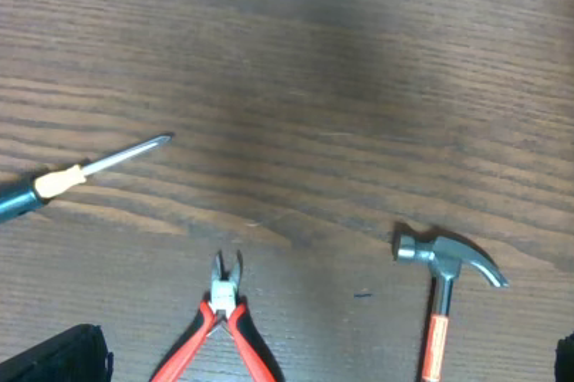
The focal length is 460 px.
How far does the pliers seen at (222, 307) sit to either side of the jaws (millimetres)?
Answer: 60 millimetres left
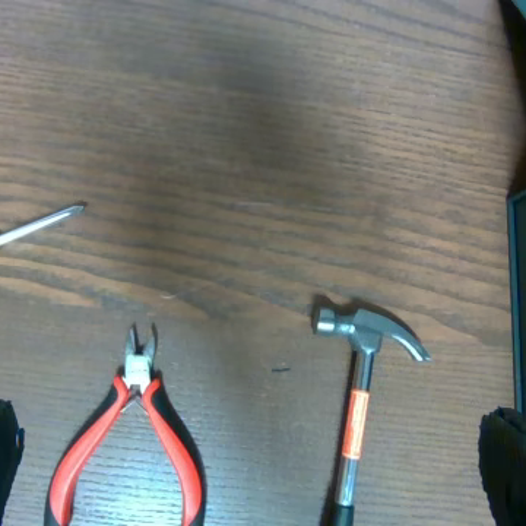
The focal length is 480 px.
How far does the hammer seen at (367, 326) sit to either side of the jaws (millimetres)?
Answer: 65 millimetres right
